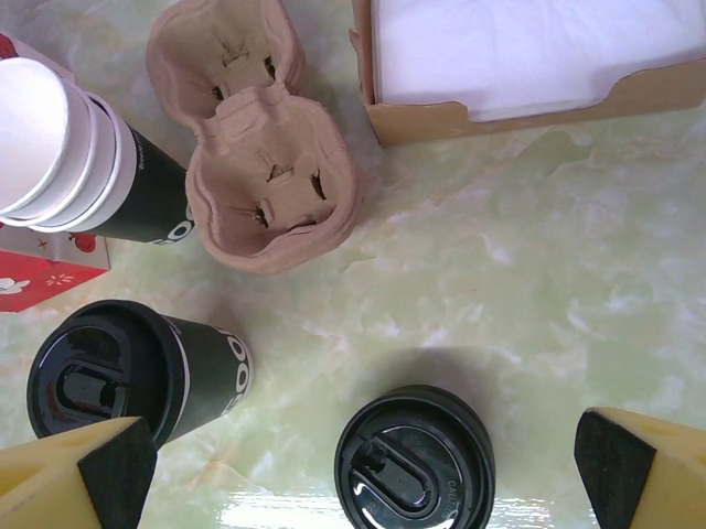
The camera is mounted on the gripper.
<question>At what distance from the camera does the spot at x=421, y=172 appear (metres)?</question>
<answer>The spot at x=421, y=172 appears at a camera distance of 0.309 metres.</answer>
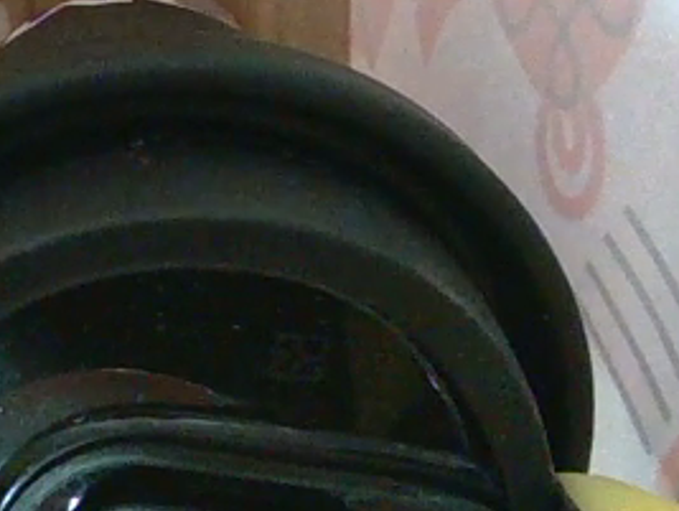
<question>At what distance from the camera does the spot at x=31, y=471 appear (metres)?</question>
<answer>The spot at x=31, y=471 appears at a camera distance of 0.079 metres.</answer>
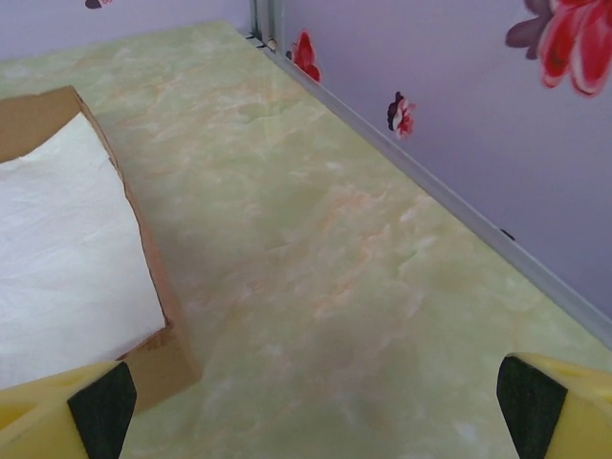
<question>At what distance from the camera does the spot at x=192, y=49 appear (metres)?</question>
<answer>The spot at x=192, y=49 appears at a camera distance of 0.410 metres.</answer>
